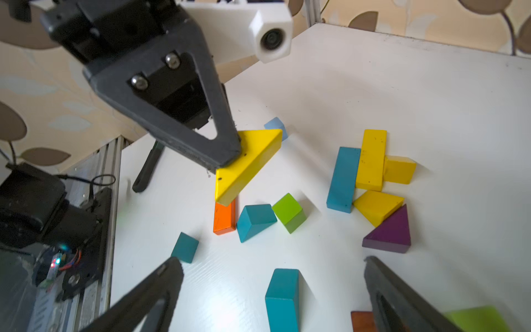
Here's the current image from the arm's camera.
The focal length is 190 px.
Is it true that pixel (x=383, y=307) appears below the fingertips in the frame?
yes
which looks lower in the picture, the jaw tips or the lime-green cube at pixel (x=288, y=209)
the jaw tips
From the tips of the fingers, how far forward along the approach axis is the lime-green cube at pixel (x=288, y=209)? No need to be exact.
12 centimeters
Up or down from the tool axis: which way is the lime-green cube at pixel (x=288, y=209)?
down
